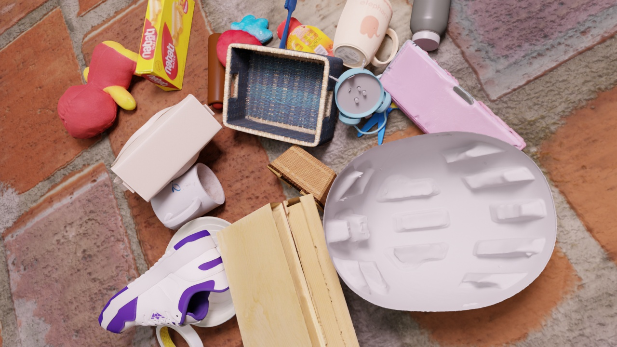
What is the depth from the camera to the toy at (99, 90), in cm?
90.5
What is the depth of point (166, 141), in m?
0.739
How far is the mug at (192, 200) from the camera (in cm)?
76.6
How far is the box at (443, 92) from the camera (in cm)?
66.0
